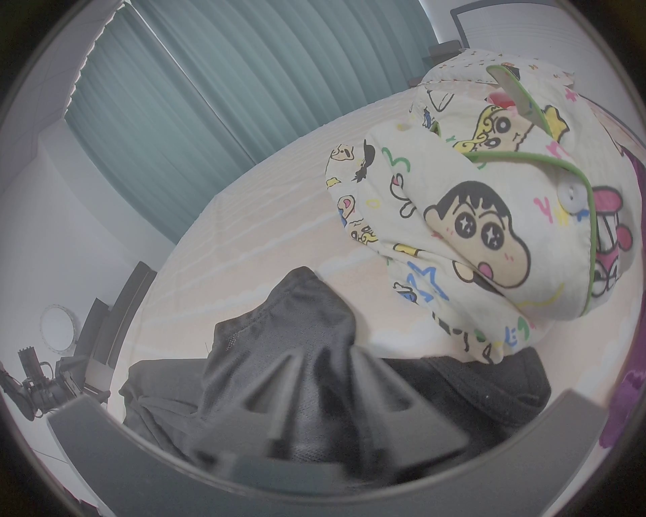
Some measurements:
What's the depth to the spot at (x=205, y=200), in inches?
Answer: approximately 62.8 in
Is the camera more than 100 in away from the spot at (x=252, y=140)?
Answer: no
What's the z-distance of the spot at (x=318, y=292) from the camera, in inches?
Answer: approximately 5.9 in
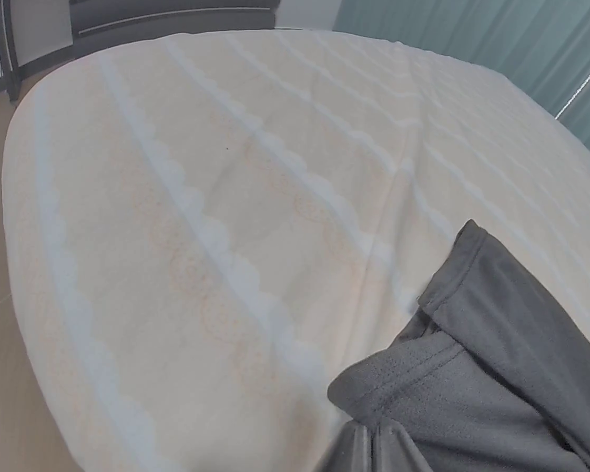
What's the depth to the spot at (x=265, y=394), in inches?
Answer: approximately 4.0 in
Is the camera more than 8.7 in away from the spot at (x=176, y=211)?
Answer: no
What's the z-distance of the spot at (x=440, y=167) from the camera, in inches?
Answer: approximately 9.3 in
